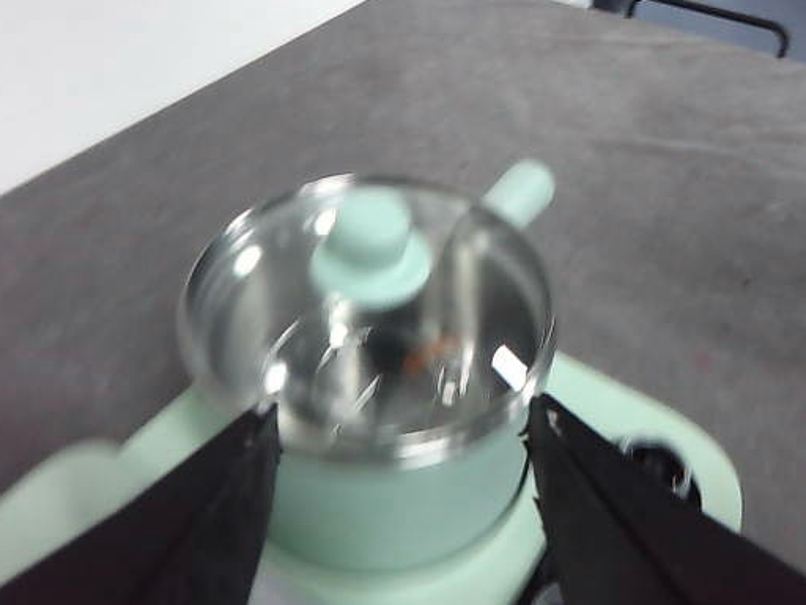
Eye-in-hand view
the lid at pixel 373,303 side relative to gripper (left/right): left
sensor-to-lid at pixel 373,303 distance: 285 millimeters
